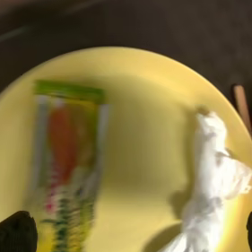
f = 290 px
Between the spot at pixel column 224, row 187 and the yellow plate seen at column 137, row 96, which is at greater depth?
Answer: The yellow plate seen at column 137, row 96
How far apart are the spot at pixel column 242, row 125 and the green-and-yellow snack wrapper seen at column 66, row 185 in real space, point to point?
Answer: 0.119 metres
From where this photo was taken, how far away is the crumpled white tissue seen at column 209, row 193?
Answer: 0.172 metres
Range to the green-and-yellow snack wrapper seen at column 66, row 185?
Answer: 0.187 metres
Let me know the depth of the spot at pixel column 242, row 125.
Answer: 0.183 metres
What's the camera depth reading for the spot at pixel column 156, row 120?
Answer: 0.205 metres
